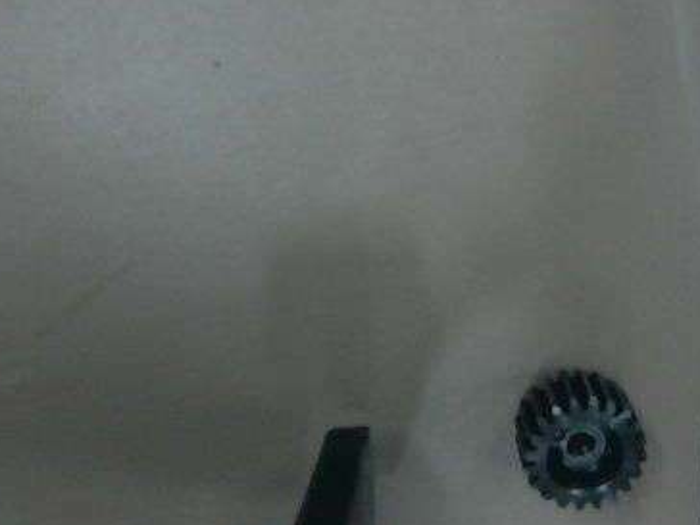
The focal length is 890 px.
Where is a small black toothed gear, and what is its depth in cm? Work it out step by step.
Position in the image: (579, 431)
Opposite edges: (548, 380), (608, 498)
Span in pixels = √((608 − 548)² + (498 − 380)²) = 132 px
Physical span ≈ 2.4 cm
Depth = focal length × physical span / span in pixels = 890 × 2.4 / 132 = 16.2 cm
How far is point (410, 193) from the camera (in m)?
0.15
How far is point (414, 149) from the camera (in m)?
0.15
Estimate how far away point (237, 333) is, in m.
0.15
